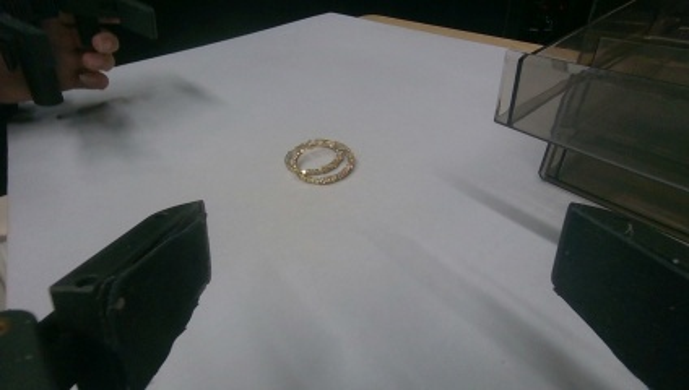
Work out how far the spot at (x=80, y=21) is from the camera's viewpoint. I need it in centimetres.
Approximately 31.5 centimetres

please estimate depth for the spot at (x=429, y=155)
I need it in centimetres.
Approximately 25.7 centimetres

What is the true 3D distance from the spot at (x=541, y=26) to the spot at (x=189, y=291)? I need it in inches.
Approximately 74.0 inches

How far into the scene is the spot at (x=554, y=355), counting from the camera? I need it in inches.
Approximately 5.5 inches

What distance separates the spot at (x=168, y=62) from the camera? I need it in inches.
Approximately 19.2 inches

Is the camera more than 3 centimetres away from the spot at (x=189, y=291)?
Yes

